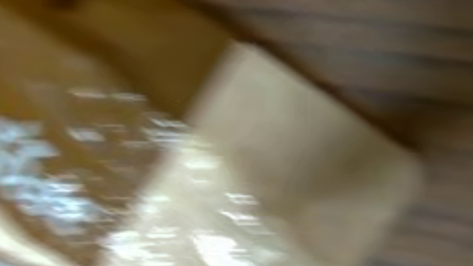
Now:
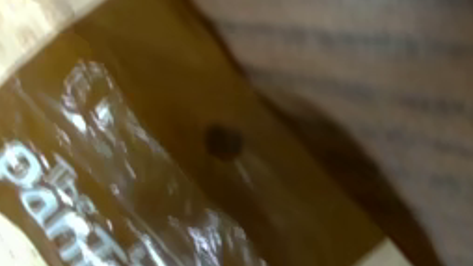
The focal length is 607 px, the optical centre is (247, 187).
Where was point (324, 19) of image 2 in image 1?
out of view
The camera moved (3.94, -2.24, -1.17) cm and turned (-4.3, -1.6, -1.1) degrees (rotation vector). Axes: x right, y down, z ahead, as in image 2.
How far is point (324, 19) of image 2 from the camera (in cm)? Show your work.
Match in image 1: out of view, so can't triangulate
Depth by eye ~ 11.2 cm
